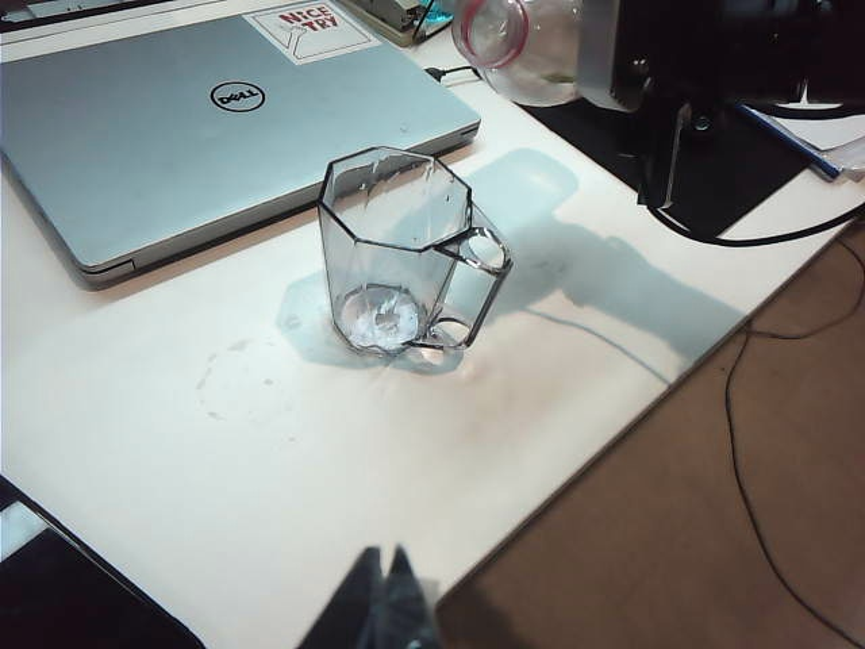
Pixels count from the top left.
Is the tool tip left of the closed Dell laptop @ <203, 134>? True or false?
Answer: false
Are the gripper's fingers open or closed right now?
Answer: Closed, or nearly so
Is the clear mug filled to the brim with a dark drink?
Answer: No, it isn't
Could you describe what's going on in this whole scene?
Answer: A clear, angular mug with a handle stands on a white table, in front of a closed silver Dell laptop with a "Nice try" sticker on it. Dark equipment and a clear container with a pinkish rim are at the upper right, and black cables hang over the brown floor. The tips of a dark gripper show at the bottom edge.
